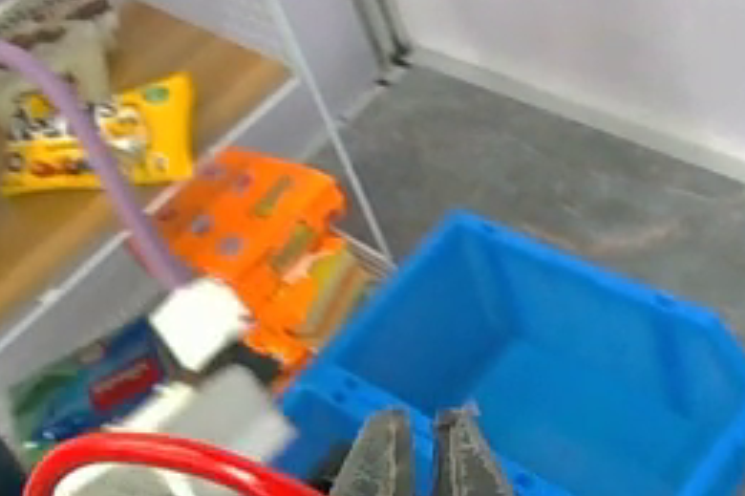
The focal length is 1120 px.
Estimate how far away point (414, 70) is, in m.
1.062
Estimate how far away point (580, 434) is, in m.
0.744
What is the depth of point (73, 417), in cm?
78.2
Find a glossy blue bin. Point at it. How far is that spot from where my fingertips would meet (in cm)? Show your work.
Where the fingertips would meet: pixel (422, 440), depth: about 14.9 cm
Glossy blue bin: pixel (626, 414), depth: about 74.3 cm
Ahead = object depth - fingertip depth = 74.3 - 14.9 = 59.4 cm
Right of the fingertips: about 12.6 cm
Down from the fingertips: about 5.6 cm
Straight-line distance = sqrt(ahead^2 + right^2 + down^2) = sqrt(59.4^2 + 12.6^2 + 5.6^2) = 61.0 cm
